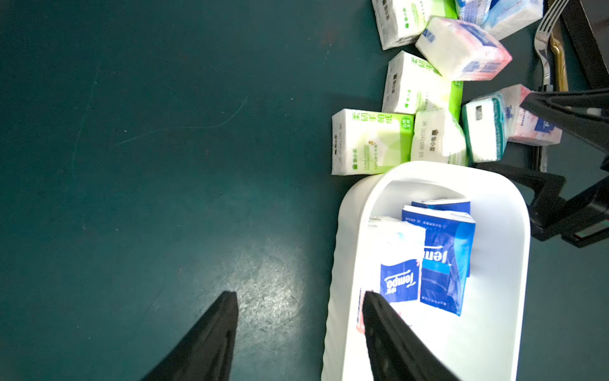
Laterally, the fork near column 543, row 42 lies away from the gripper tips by 30.3 centimetres right.
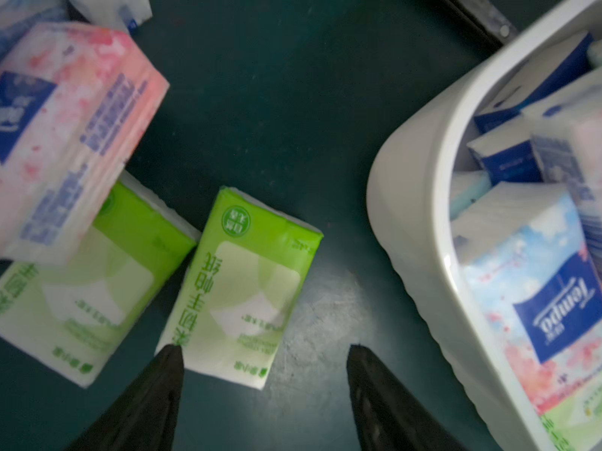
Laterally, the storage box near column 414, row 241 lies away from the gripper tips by 5.1 centimetres right.
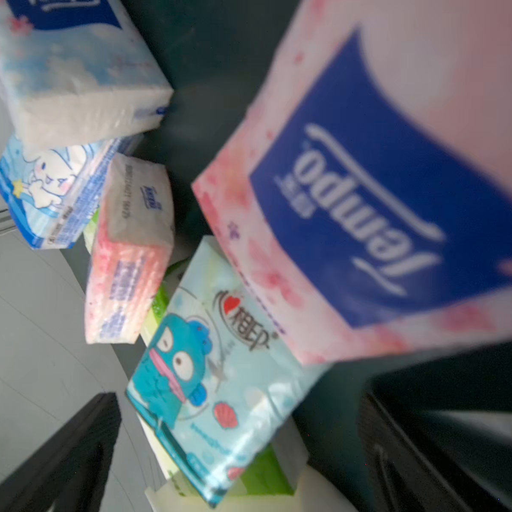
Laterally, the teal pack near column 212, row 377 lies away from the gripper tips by 1.0 centimetres left.
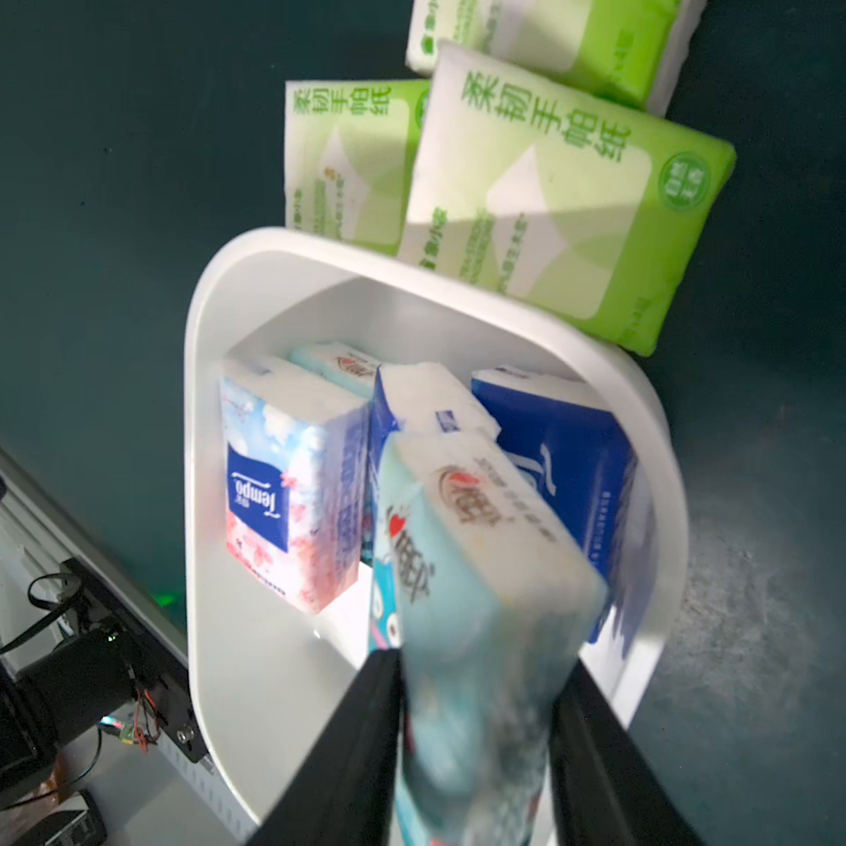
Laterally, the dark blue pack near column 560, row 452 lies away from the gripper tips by 2.5 centimetres right.
